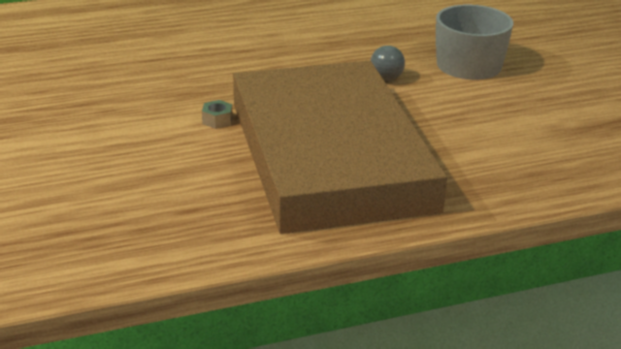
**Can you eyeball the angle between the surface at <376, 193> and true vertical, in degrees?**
0

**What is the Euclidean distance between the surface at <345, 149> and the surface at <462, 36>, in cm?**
27.9

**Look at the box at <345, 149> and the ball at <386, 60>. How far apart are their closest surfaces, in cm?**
2.2

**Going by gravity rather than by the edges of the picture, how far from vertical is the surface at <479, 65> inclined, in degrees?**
7

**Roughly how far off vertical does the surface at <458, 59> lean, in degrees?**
7

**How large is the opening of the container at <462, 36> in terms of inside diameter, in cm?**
8.6

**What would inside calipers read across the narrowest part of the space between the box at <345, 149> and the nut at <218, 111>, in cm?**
0.6

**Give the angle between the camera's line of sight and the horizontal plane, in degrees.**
33

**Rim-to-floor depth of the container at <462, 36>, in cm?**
6.0

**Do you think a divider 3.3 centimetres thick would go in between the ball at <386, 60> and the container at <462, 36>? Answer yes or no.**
yes

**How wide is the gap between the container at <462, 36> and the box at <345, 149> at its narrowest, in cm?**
10.6

